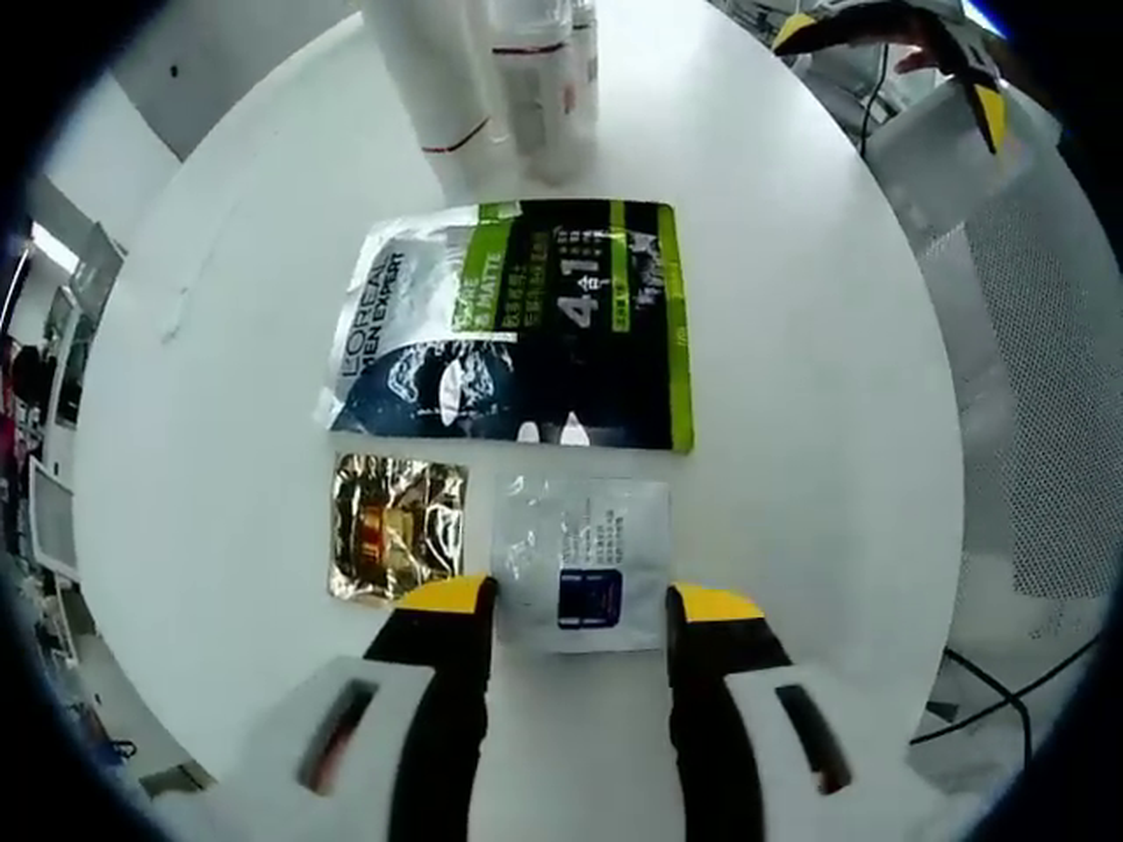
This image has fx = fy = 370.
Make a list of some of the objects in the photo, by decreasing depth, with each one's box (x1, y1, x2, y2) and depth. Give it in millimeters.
1. black green mask packet: [319, 200, 693, 453], 142 mm
2. gold foil sachet: [328, 454, 467, 605], 131 mm

